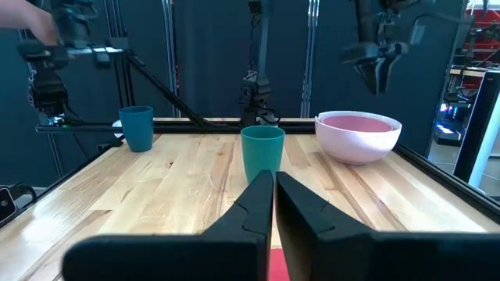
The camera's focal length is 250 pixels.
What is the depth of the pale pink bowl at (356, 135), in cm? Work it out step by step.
True size ≈ 16.7 cm
Edge pixels: (316, 134), (396, 141)
Size in the image = √((396 - 316)² + (141 - 134)²) = 80 px
Depth = focal length · true size / size in the image = 250 · 16.7 / 80 = 52.2 cm
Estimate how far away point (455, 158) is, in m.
2.69
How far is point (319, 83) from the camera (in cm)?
179.4
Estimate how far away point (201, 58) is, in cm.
180.6
